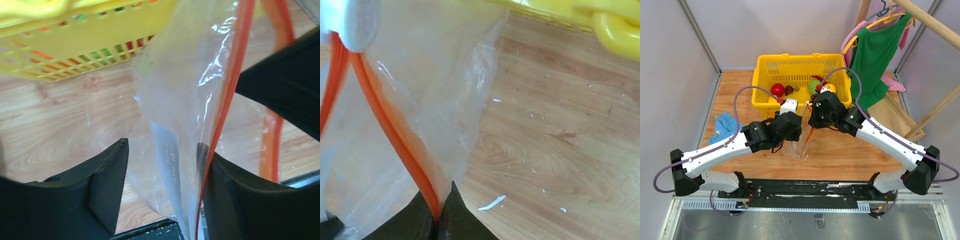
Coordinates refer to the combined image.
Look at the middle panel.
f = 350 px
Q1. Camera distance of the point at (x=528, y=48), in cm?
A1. ~34.2 centimeters.

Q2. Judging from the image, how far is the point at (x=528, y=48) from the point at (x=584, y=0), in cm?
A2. ~25.0 centimeters.

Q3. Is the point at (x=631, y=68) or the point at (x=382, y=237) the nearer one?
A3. The point at (x=382, y=237).

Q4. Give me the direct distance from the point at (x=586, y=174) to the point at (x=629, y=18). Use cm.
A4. ~25.8 centimeters.

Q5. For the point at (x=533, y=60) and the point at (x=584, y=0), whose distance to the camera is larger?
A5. The point at (x=533, y=60).

